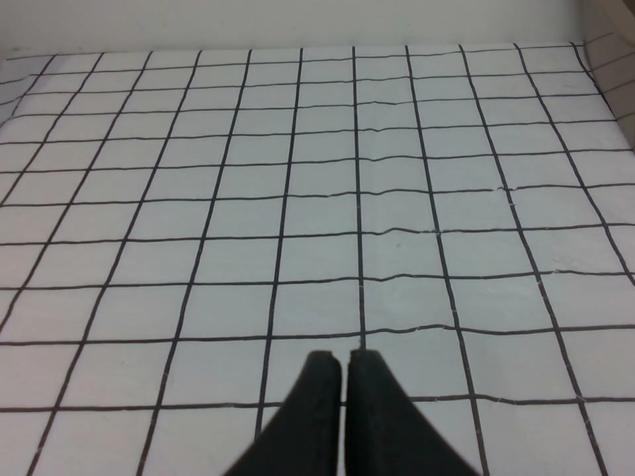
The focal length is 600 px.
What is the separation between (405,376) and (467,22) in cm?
38.2

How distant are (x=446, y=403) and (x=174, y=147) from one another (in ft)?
0.939

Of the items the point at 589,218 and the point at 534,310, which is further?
the point at 589,218

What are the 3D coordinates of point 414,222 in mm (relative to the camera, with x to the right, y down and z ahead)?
(61, -10, 372)

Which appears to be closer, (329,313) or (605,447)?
(605,447)

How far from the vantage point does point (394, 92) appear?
1.635 feet

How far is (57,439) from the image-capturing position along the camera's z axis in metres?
0.273

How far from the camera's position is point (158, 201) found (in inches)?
15.96

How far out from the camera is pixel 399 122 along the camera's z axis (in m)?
0.463

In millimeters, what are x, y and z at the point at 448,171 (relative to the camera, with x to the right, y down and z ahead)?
(90, -46, 409)

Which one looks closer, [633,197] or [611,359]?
[611,359]

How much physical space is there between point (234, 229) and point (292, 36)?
0.874 feet

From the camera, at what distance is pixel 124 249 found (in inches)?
14.55

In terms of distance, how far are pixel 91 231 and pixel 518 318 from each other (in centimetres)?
26.4

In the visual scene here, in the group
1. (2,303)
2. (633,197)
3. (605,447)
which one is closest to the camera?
(605,447)

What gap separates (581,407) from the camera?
26.8 cm

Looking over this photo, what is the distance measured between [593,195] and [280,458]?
1.172 ft

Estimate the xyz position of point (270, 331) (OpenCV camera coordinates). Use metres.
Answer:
(-0.024, 0.049, 0.313)

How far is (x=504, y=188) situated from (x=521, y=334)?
0.407 feet

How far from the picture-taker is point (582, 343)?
29.3cm

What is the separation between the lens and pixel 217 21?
565 mm

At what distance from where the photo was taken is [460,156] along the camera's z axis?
422 mm

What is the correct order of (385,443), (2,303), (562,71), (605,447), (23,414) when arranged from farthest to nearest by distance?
(562,71) → (2,303) → (23,414) → (605,447) → (385,443)
